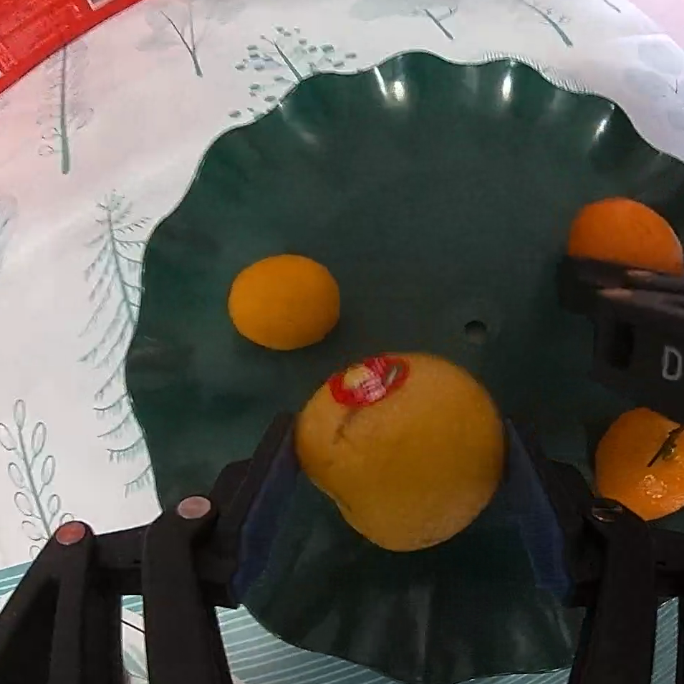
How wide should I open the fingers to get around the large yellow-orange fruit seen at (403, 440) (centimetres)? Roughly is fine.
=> Just about 4 cm.
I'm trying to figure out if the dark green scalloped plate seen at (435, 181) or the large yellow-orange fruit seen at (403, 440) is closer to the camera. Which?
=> The nearer one is the large yellow-orange fruit.
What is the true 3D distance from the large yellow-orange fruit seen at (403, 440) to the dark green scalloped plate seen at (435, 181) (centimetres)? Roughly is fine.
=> About 11 cm apart.
